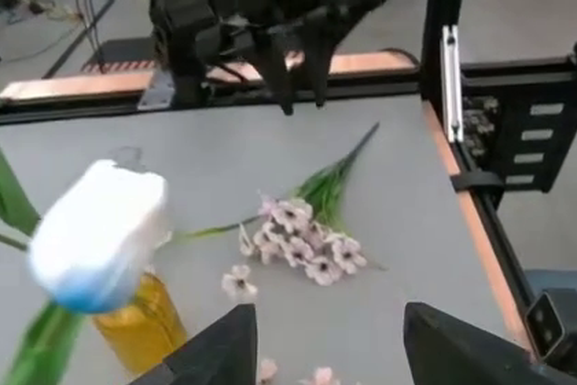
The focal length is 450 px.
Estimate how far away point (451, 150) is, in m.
0.58
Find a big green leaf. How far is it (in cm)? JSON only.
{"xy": [37, 370], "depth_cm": 14.0}
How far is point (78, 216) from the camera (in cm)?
12.7
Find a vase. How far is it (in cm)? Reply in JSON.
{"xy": [140, 329], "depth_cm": 34.7}
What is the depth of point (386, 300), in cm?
42.1
